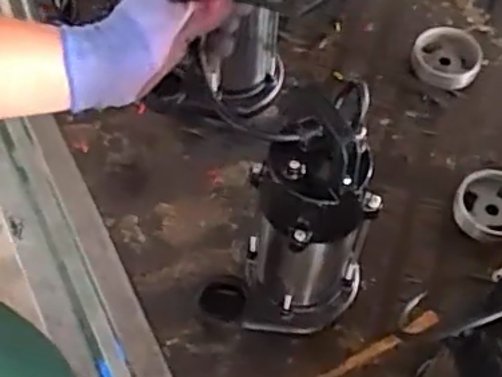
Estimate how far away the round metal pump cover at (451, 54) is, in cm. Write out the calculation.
Endpoints: (410, 58), (483, 58)
True span ~ 9.8 cm
Span in the image = 483 - 410 = 73 px
Focal length ~ 740 px
Distance = focal length * true span / span in the image = 740 * 9.8 / 73 = 99.3 cm
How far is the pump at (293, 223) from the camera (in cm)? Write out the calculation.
Endpoints: (361, 80), (259, 330)
True span ~ 24.5 cm
Span in the image = sqrt((361 - 259)**2 + (330 - 80)**2) = 270 px
Distance = focal length * true span / span in the image = 740 * 24.5 / 270 = 67.1 cm
